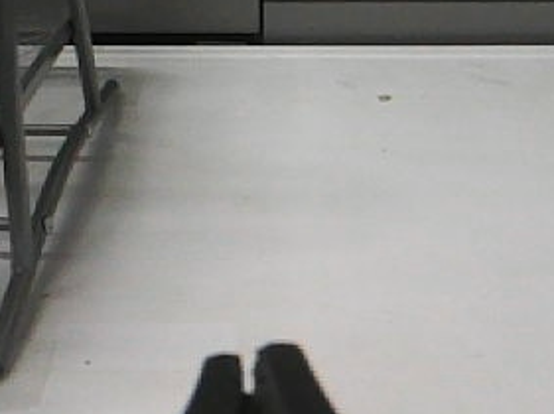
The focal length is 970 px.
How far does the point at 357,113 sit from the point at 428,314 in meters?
0.201

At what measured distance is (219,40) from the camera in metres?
0.689

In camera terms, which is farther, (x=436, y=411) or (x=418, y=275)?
(x=418, y=275)

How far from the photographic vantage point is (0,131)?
0.405m

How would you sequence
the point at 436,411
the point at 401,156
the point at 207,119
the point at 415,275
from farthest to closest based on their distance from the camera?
the point at 207,119 → the point at 401,156 → the point at 415,275 → the point at 436,411

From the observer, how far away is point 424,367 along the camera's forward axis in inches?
15.52

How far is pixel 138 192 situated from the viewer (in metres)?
0.514

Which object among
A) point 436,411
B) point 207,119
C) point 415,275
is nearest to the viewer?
point 436,411

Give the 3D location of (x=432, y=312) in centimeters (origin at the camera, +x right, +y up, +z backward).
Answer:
(6.7, -4.5, -42.5)

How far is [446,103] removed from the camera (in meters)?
0.606

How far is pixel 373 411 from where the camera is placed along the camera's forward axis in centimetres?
37.3

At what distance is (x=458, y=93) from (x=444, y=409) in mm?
289

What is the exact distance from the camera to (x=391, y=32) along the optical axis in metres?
0.684

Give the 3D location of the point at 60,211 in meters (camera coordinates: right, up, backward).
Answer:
(-0.111, -0.003, -0.496)

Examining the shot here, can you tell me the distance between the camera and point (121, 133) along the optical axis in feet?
1.876

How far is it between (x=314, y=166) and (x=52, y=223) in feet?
0.502

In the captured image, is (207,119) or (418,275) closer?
(418,275)

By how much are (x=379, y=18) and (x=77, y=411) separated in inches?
15.74

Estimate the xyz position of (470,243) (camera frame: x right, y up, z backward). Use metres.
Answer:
(0.093, -0.017, -0.472)

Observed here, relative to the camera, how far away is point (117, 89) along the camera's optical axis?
2.009 feet

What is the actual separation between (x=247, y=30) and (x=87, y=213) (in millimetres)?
242

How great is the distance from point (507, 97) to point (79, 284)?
1.019ft

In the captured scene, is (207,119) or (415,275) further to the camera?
(207,119)
